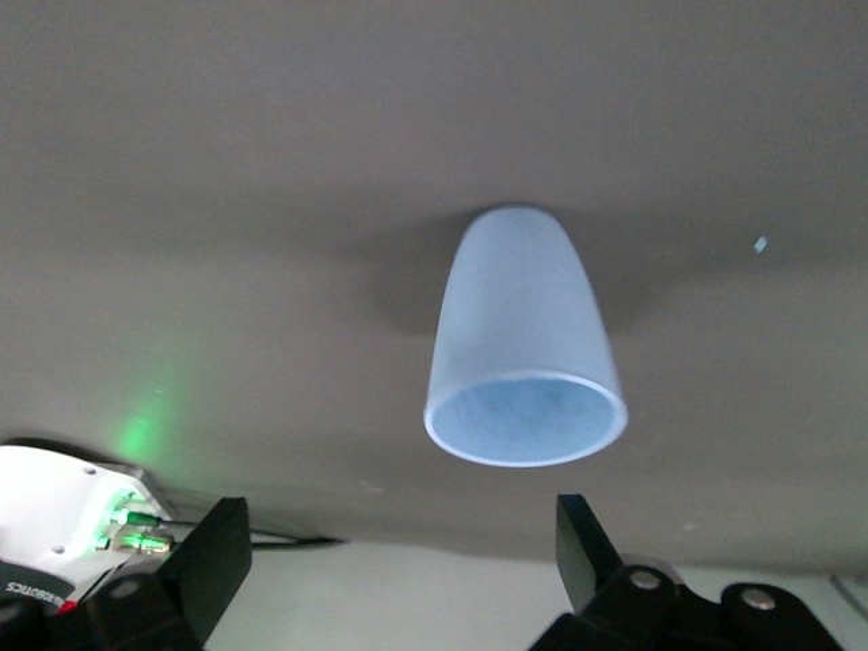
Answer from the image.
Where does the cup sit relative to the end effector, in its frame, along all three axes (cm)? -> 4 to the right, 6 up and 2 forward
